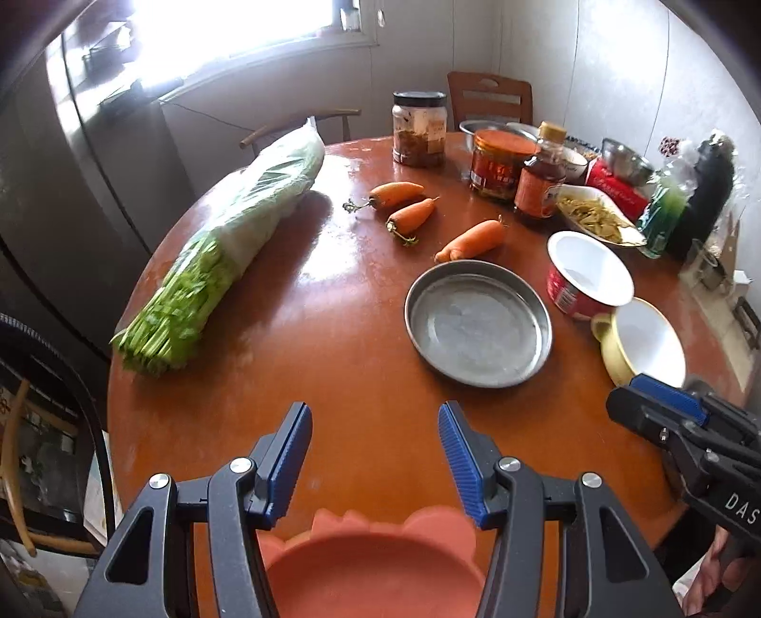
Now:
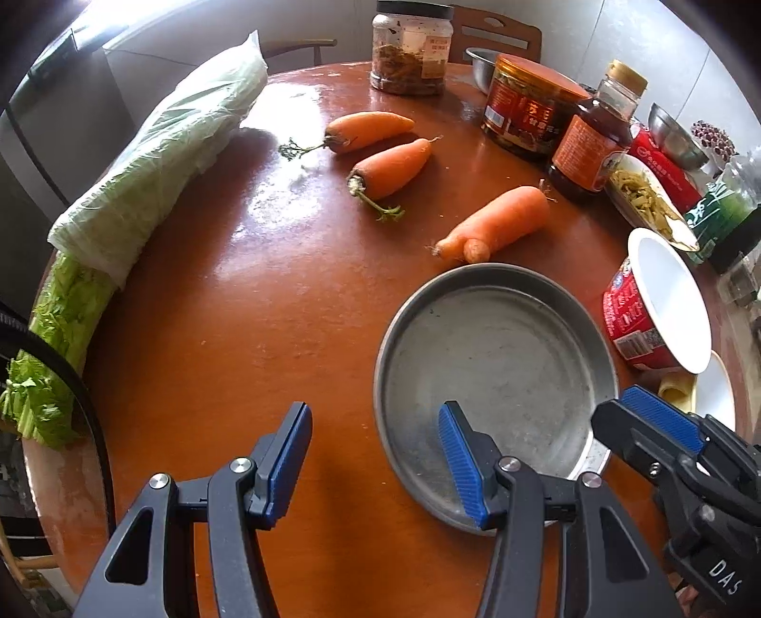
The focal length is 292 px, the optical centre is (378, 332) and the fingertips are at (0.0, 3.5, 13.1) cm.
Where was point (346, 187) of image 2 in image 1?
[384, 228]
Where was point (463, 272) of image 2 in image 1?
[448, 265]
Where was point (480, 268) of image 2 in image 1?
[454, 263]
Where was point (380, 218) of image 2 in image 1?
[404, 245]
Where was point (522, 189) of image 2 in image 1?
[487, 222]
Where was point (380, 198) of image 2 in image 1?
[405, 234]
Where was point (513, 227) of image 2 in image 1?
[478, 243]
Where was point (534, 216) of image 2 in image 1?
[493, 236]
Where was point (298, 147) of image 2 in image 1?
[353, 205]
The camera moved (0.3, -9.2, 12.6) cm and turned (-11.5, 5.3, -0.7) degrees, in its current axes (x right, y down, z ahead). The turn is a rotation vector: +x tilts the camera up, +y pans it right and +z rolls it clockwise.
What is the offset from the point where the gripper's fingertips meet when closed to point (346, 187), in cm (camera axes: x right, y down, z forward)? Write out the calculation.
Same point in image 1: (384, 228)
Lens distortion: too large to triangulate
Estimated depth ≈ 19.7 cm
Right of the camera ≈ -2.4 cm
Down from the camera ≈ -10.8 cm
Offset = (right, down, depth) − fingertips = (-2.4, -10.8, 19.7) − (0.0, 3.5, 13.1) = (-2.4, -14.3, 6.6) cm
If I closed now, would that point be between the fingertips? no
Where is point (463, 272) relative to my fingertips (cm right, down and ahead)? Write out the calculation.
Same point in image 1: (448, 265)
Lens distortion: small
Without the rotation = (448, 265) rotated by (11.5, -5.3, 0.7) degrees = (425, 202)
Disparity in y = 202 − 272 = -70 px
Pixels from centre = 202 − 332 = -130 px
Depth = (focal length × move down − pixels from centre × move ahead) ÷ disparity = (292 × (-9.2) − (-130) × 12.6) ÷ (-70) = (-2686.4 − (-1638)) ÷ (-70) = -1048.4 ÷ (-70) = 15.0 cm
Right of the camera ≈ 4.6 cm
Down from the camera ≈ -3.2 cm
Offset = (right, down, depth) − fingertips = (4.6, -3.2, 15.0) − (0.0, 3.5, 13.1) = (4.6, -6.7, 1.9) cm
If I closed now, would that point be between the fingertips? no
